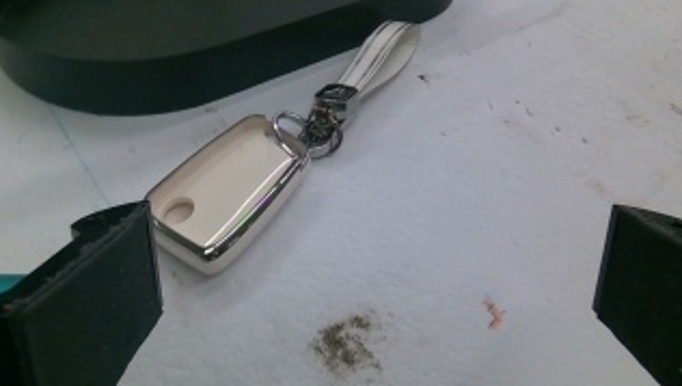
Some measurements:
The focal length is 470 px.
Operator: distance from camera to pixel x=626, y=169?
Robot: 23.1 cm.
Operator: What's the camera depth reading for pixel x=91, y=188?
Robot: 18.6 cm.
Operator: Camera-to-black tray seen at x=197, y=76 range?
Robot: 21.0 cm.
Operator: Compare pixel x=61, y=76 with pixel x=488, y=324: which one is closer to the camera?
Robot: Pixel x=488, y=324.
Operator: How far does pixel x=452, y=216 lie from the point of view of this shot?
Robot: 19.9 cm.
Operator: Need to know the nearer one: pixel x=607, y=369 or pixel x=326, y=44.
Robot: Pixel x=607, y=369.
